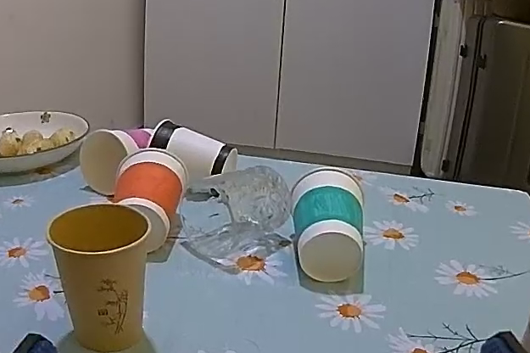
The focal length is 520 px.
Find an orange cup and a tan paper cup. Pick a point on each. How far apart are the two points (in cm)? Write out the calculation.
Orange cup: pixel (151, 182), depth ≈ 47.8 cm
Tan paper cup: pixel (108, 316), depth ≈ 33.1 cm
Offset in the image plane ≈ 9.3 cm
Depth offset = 47.8 - 33.1 = 14.7 cm
Straight-line distance = √(offset in the image plane² + depth offset²) = √(9.3² + 14.7²) = 17.4 cm
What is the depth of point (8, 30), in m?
1.095
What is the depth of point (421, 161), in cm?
181.0
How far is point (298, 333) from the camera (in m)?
0.382
